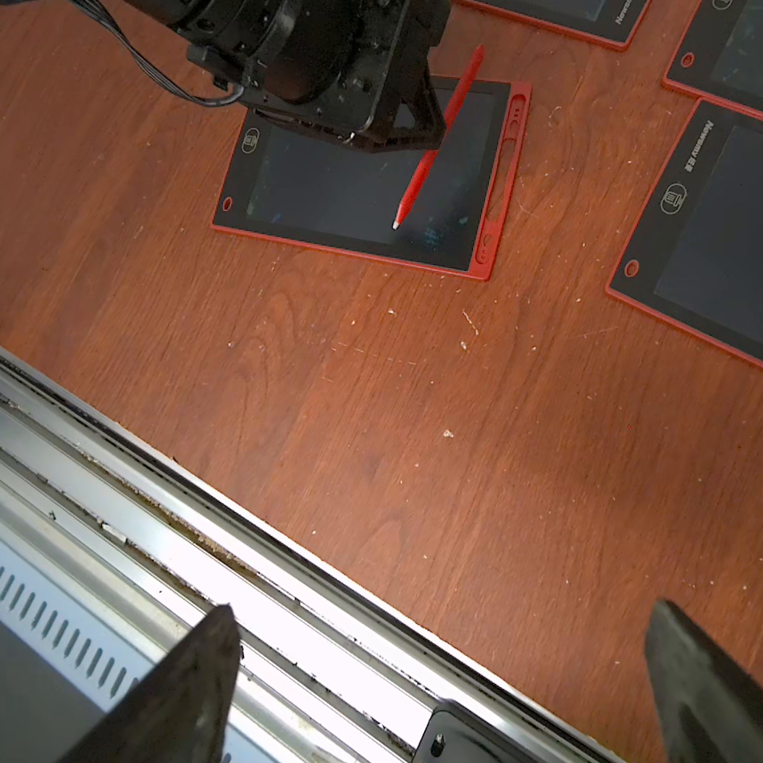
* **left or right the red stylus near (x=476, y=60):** right
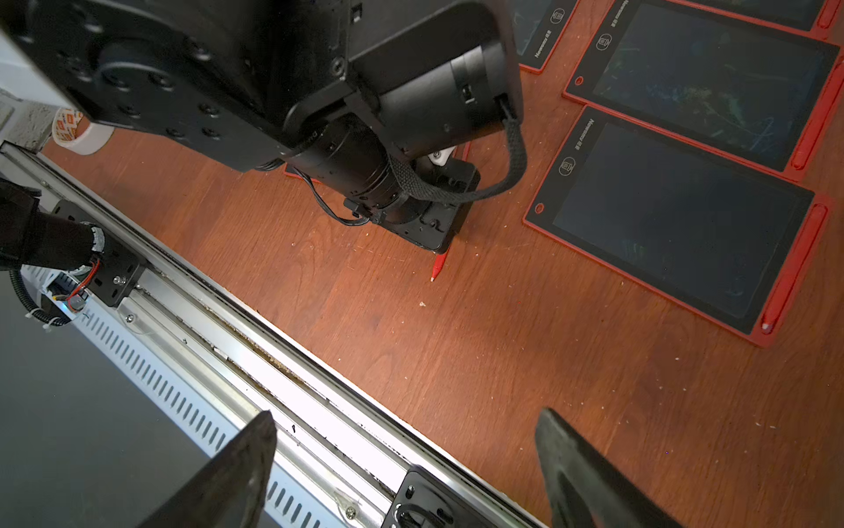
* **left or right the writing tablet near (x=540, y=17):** right
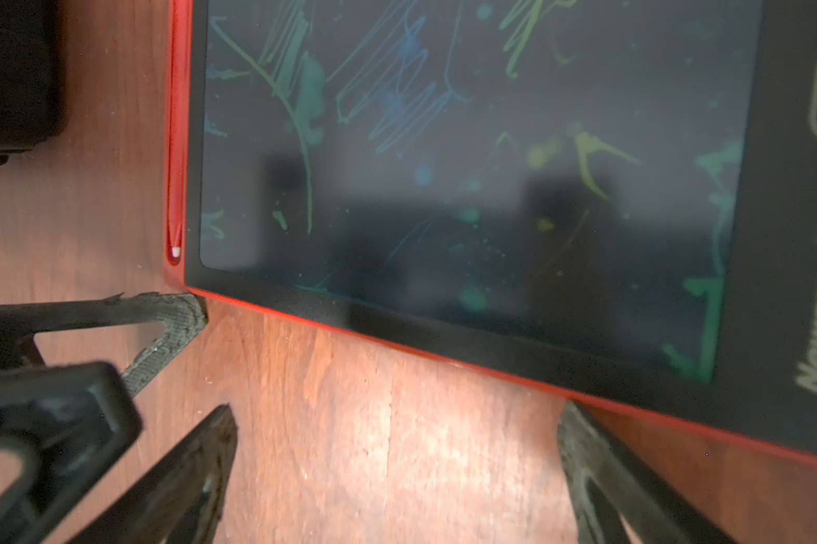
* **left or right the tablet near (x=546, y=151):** right
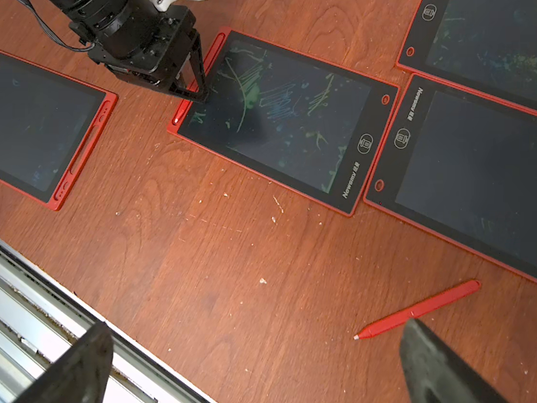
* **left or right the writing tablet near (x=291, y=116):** right
